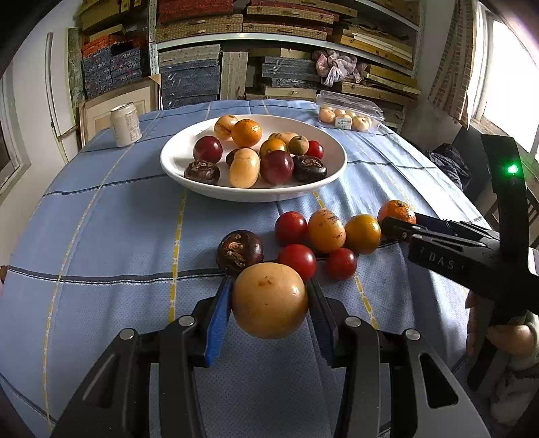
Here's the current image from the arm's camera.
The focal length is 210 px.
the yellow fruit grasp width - 4.0 cm.
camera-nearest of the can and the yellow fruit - The yellow fruit.
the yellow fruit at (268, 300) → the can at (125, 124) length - 43.0 cm.
